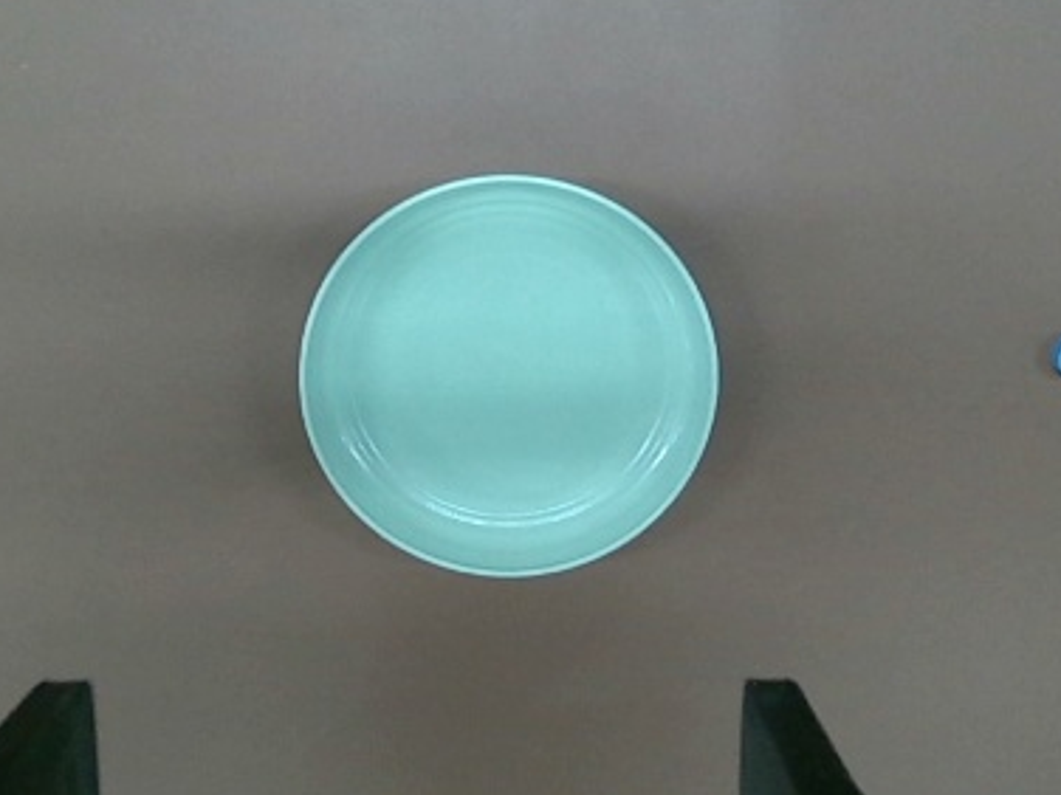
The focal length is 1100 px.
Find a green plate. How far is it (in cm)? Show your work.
Location: (512, 376)
Endpoints: (300, 376), (715, 376)
Apparent span = 715 - 300 = 415 px
Actual span ≈ 19.6 cm
Depth = focal length * actual span / apparent span = 1100 * 19.6 / 415 = 52.0 cm
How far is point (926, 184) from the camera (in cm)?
52.1
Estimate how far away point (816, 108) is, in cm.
51.4
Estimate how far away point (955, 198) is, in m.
0.522
